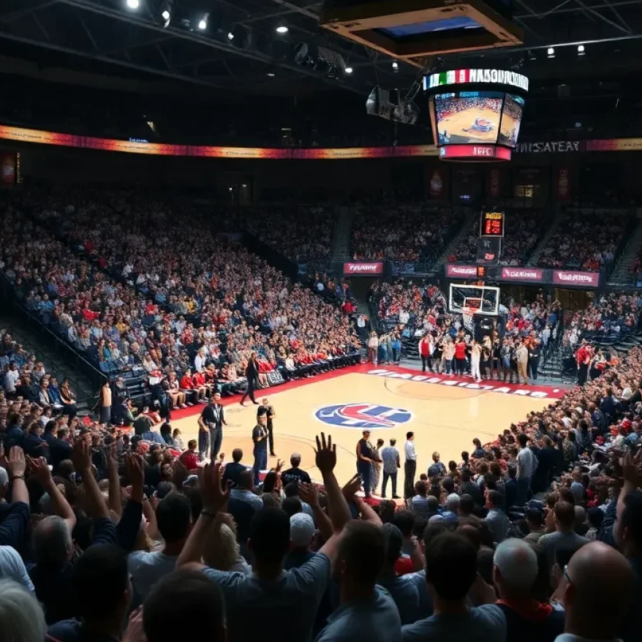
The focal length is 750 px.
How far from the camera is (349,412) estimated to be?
21.0m

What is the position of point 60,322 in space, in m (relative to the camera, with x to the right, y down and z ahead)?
(-7.37, 0.05, 21.17)

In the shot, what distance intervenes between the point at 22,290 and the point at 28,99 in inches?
524

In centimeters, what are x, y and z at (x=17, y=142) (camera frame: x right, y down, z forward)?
(-1280, -750, 3133)

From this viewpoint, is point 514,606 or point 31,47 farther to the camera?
point 31,47

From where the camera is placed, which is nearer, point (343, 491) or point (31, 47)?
point (343, 491)

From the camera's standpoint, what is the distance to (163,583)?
7.18 ft

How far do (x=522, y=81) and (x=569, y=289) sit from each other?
14.1m

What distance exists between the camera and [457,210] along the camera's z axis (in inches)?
1417

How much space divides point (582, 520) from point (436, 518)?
1.39 m

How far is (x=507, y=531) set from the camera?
7660 millimetres

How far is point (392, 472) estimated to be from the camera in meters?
14.0

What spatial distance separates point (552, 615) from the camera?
3373 millimetres

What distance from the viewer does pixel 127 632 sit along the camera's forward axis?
2.47m

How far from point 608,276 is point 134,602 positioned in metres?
28.8

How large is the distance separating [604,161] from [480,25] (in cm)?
3007

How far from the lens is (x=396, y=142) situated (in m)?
35.1

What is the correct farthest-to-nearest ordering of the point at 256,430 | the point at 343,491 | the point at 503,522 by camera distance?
the point at 256,430
the point at 503,522
the point at 343,491

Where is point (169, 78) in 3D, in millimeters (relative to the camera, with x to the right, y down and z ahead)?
(-7170, -11454, 35121)

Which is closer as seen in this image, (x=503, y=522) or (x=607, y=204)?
(x=503, y=522)

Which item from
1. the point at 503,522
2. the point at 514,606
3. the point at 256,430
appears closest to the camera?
the point at 514,606

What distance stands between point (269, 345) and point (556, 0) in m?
14.4

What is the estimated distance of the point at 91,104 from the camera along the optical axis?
34.2 m
